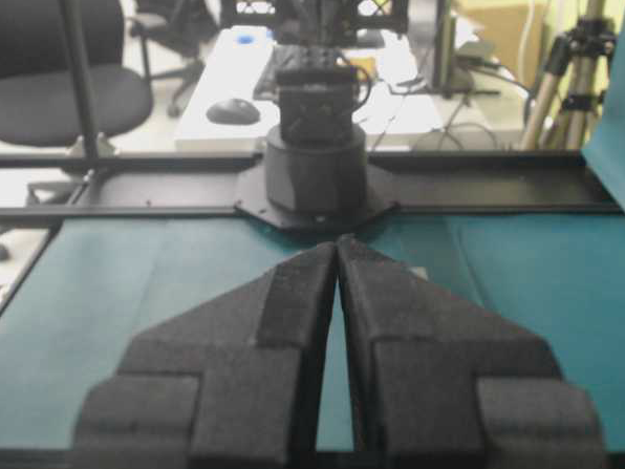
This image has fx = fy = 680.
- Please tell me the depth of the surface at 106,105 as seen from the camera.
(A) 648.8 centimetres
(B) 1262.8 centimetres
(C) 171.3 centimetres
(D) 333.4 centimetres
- C
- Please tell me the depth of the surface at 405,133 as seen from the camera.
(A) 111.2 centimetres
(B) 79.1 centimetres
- A
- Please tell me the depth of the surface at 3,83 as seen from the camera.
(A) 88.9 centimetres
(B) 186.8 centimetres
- B
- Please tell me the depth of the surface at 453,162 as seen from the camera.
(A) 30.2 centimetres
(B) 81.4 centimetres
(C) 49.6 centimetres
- B
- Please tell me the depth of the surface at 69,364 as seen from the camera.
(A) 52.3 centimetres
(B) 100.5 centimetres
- A
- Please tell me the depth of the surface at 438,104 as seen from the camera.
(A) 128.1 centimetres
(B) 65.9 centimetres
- A
